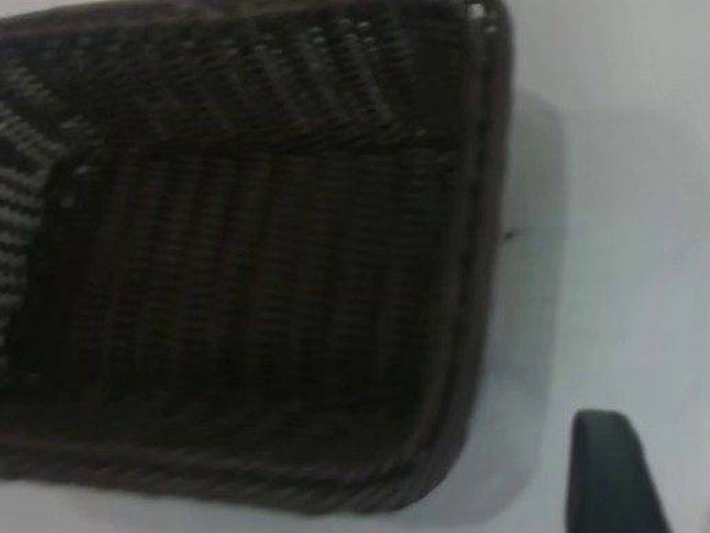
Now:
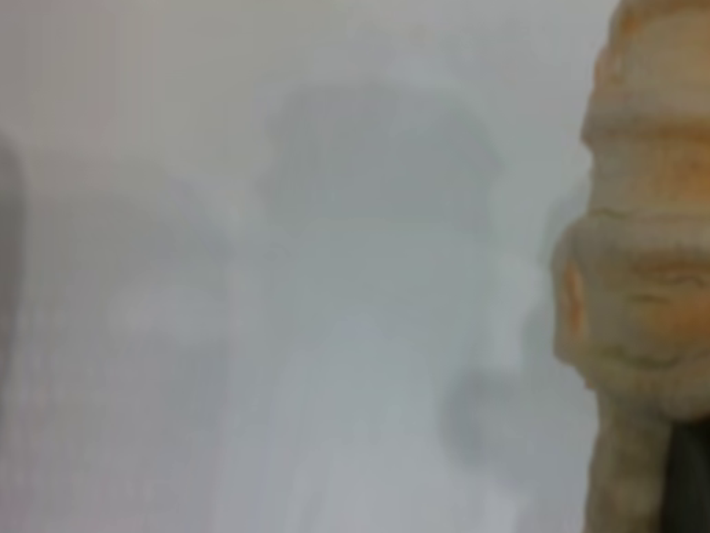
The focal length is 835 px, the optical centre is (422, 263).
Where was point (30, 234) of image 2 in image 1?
[566, 173]
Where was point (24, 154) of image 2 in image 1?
[558, 124]
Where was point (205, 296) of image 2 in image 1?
[690, 207]
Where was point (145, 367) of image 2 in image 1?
[650, 254]
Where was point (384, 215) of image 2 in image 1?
out of view
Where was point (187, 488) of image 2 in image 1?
[687, 333]
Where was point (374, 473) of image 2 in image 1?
out of view
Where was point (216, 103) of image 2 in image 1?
[689, 79]
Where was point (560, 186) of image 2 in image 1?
out of view
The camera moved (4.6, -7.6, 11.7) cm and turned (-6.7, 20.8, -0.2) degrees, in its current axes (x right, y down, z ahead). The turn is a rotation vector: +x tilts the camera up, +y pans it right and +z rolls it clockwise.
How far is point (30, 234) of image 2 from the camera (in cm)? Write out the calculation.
In image 1: (566, 173)
Lens distortion: small
Without the rotation = (566, 173) rotated by (6.7, -20.8, 0.2) degrees = (259, 71)
Shift in x = 259 - 30 = 229 px
Pixels from centre = 259 - 422 = -163 px
Depth = (focal length * move right - pixels from centre * move ahead) / shift = (835 * 4.6 - (-163) * 11.7) / 229 = (3841 - (-1907.1)) / 229 = 5748.1 / 229 = 25.1 cm
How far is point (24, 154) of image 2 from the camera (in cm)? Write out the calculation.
In image 1: (558, 124)
Lens distortion: small
Without the rotation = (558, 124) rotated by (6.7, -20.8, 0.2) degrees = (251, 19)
Shift in x = 251 - 24 = 227 px
Pixels from centre = 251 - 422 = -171 px
Depth = (focal length * move right - pixels from centre * move ahead) / shift = (835 * 4.6 - (-171) * 11.7) / 227 = (3841 - (-2000.7)) / 227 = 5841.7 / 227 = 25.7 cm
